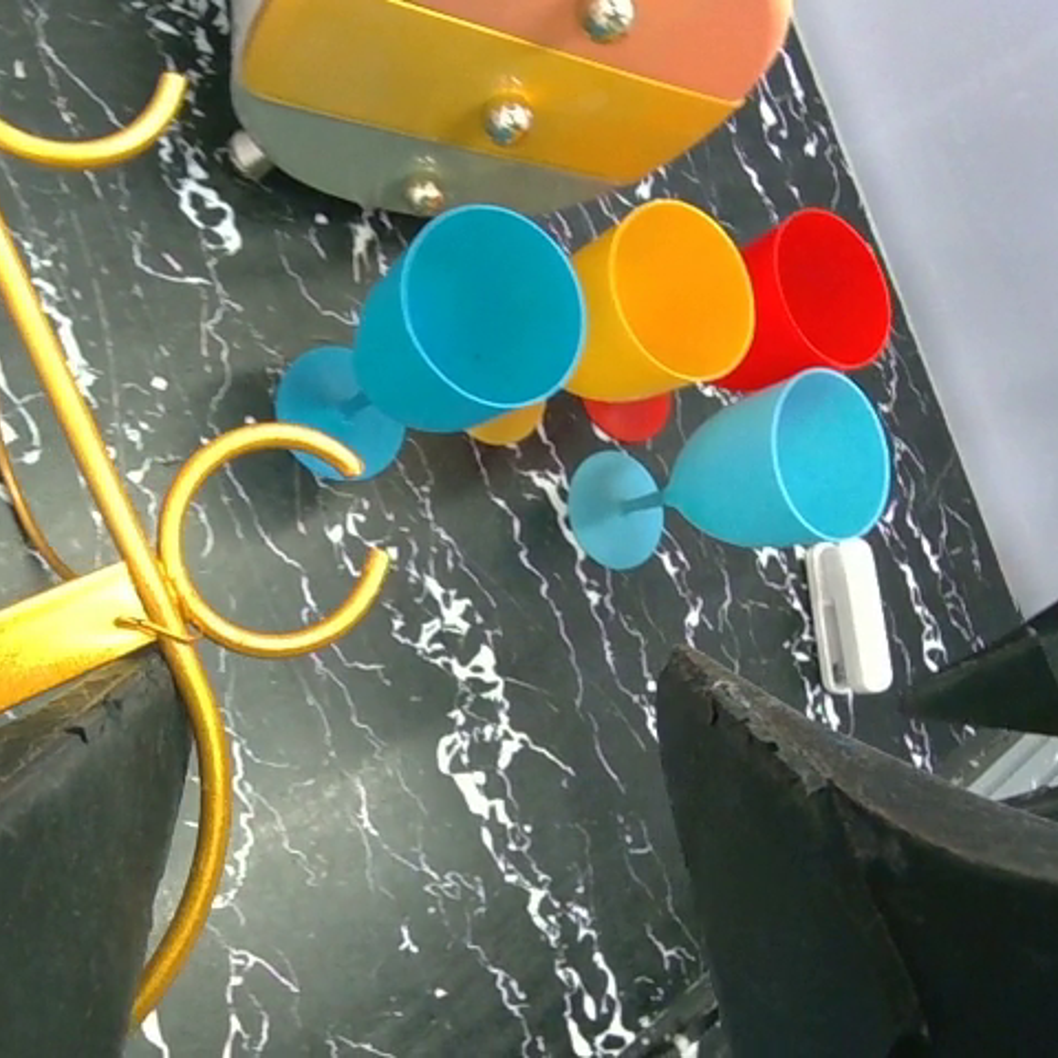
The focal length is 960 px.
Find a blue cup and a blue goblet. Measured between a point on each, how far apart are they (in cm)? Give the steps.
Blue cup: at (470, 331), depth ~ 43.0 cm
Blue goblet: at (821, 461), depth ~ 49.3 cm
Gap across the image ~ 19.2 cm
Depth gap = 49.3 - 43.0 = 6.3 cm
Straight-line distance = sqrt(gap across the image**2 + depth gap**2) = sqrt(19.2**2 + 6.3**2) = 20.2 cm
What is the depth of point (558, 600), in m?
0.571
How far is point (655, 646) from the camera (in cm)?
60.2
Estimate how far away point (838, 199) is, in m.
0.754
